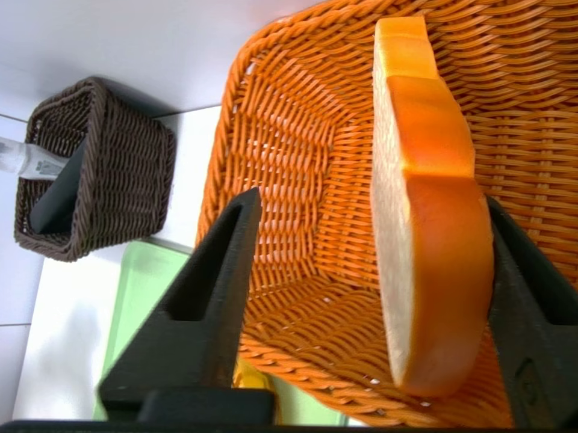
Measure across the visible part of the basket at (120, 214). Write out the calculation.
Actual size ≈ 17.2 cm
Opposite edges: (82, 256), (109, 92)
Size in pixels = √((109 − 82)² + (256 − 92)²) = 166 px
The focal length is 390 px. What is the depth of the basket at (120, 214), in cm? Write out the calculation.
Depth = focal length × actual size / size in pixels = 390 × 17.2 / 166 = 40.4 cm
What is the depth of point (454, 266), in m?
0.101
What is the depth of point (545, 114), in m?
0.206
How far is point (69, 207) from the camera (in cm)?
48.6
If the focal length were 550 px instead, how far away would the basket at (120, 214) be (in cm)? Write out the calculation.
Depth = focal length × actual size / size in pixels = 550 × 17.2 / 166 = 57.0 cm
